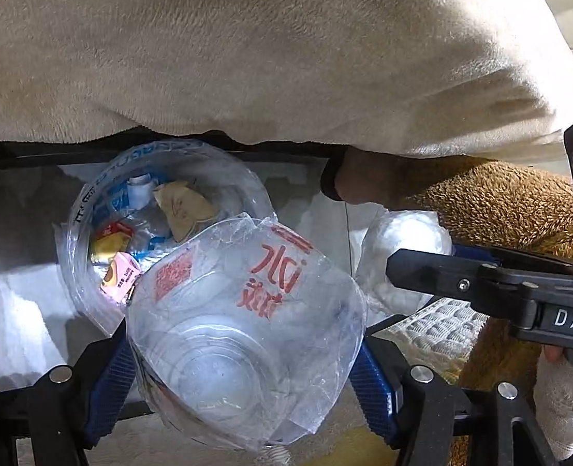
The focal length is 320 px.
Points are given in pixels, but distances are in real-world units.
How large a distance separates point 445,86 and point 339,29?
3.32 inches

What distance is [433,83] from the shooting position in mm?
147

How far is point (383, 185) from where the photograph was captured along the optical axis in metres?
0.43

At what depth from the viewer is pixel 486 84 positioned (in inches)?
6.09

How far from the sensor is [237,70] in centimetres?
12.3

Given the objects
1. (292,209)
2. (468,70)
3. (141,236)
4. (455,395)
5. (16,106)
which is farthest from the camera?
(292,209)

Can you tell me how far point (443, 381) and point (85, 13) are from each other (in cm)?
15.0

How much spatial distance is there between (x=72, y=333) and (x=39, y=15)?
45.2 centimetres

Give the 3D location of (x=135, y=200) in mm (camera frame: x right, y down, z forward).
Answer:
(-208, -45, 409)

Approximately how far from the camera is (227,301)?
9.6 centimetres

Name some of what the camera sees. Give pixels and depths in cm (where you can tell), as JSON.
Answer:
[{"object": "cream fleece blanket", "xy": [216, 15], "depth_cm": 8.6}, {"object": "clear bag", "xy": [86, 217]}, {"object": "crushed clear plastic bottle", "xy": [247, 331]}]

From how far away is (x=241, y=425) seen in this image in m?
0.07

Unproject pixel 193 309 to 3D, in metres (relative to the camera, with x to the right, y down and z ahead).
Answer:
(-0.027, 0.023, 0.091)

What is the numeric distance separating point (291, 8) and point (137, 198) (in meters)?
0.38

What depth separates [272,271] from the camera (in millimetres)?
105

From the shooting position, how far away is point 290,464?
0.25 metres

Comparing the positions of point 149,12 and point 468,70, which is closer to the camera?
point 149,12

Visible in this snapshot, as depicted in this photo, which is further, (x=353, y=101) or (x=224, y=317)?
(x=353, y=101)
